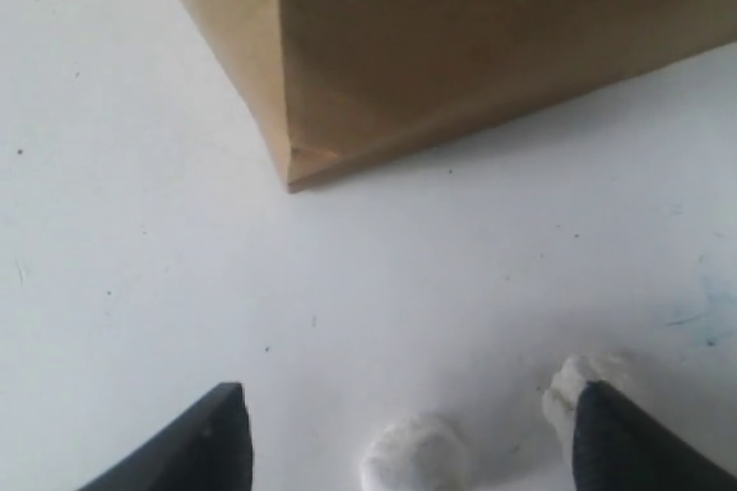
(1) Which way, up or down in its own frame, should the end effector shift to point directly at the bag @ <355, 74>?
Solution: up
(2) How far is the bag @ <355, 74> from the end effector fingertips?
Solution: ~67 millimetres
